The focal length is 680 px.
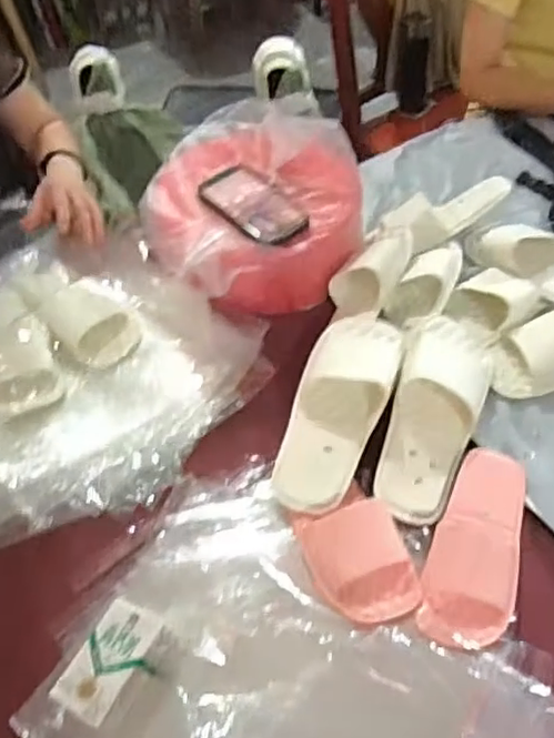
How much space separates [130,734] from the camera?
63.7 centimetres

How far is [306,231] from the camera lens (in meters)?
0.882

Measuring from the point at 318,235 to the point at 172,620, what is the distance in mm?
491

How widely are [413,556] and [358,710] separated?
6.49 inches

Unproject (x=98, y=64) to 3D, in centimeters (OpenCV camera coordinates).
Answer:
(-32.4, -55.5, 129.2)

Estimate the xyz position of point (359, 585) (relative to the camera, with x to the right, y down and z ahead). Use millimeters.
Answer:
(85, 223, 681)

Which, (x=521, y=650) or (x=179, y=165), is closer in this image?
(x=521, y=650)

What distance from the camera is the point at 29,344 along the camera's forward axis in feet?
2.938

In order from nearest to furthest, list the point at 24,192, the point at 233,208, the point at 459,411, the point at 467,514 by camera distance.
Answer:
the point at 467,514 < the point at 459,411 < the point at 233,208 < the point at 24,192

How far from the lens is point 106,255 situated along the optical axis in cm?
103.0

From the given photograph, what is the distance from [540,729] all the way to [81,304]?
76.3 centimetres

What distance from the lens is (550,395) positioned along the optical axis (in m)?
0.807

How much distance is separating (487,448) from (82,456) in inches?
18.74

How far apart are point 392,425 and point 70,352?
16.54 inches

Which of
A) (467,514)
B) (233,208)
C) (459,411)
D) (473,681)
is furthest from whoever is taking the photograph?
(233,208)

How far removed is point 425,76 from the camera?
1513 millimetres

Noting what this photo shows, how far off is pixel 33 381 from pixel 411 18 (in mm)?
1076

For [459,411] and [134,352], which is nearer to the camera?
[459,411]

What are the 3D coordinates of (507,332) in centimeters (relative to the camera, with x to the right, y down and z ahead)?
(29.6, -4.7, 85.0)

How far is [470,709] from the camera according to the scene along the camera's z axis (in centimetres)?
61.1

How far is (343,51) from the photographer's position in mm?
1435

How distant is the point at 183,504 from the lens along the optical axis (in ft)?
2.484

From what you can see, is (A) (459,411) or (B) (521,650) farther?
(A) (459,411)
